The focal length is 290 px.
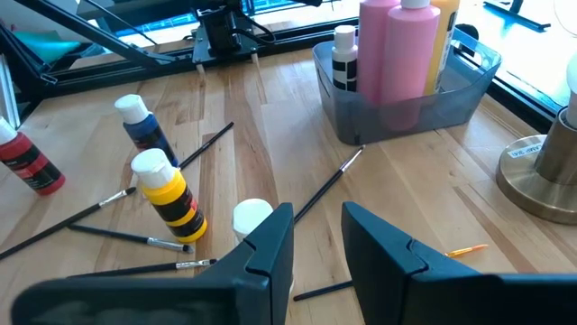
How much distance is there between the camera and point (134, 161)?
23.1 centimetres

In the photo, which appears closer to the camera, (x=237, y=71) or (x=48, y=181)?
(x=48, y=181)

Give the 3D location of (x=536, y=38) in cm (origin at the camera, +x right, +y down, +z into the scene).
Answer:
(185.5, -95.3, 221.8)

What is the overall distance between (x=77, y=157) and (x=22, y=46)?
0.295 meters

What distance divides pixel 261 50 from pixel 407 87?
0.343 metres

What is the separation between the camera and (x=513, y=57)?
2058 mm

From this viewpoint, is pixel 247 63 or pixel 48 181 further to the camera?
pixel 247 63

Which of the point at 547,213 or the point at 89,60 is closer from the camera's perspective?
the point at 547,213

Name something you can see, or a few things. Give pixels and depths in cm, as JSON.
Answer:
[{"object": "white-capped bottle", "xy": [252, 217], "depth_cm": 18.0}]

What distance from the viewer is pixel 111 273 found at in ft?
0.890

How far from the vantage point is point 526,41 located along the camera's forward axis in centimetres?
219.8

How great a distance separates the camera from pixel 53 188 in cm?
35.8

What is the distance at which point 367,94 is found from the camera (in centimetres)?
36.3

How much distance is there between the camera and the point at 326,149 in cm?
36.4

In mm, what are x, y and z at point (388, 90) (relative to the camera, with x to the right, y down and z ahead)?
(108, -83, 337)

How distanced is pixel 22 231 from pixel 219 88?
326 millimetres

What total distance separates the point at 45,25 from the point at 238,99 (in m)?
3.438

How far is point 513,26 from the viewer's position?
241.6cm
